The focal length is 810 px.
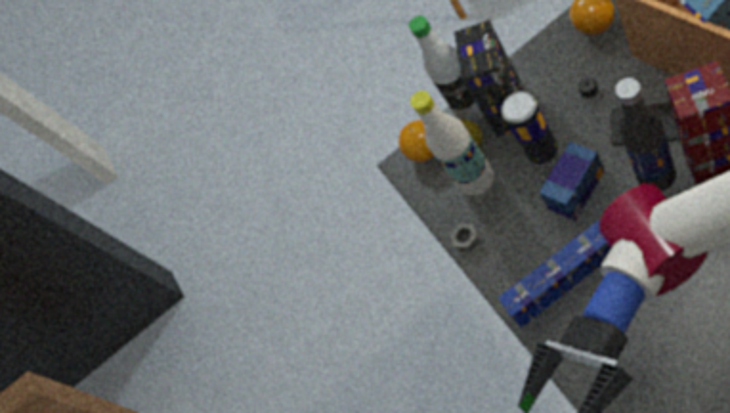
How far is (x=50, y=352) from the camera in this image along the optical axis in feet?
8.14

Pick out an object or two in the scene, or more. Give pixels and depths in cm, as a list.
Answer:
- box (572,180): 115.0 cm
- can (530,127): 116.5 cm

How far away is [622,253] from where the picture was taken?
97.1 centimetres

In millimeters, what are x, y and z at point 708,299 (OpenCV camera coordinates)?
(459, 128, 1039)

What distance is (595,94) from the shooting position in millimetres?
1261

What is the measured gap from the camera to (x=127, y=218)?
2.86m

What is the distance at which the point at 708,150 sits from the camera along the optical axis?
1.01m

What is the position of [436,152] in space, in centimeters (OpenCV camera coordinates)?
(10.7, -7.9, 118.7)

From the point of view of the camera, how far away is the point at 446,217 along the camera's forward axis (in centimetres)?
129.3

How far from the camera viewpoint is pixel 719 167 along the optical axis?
3.453 feet

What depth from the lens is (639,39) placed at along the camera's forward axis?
120.2cm
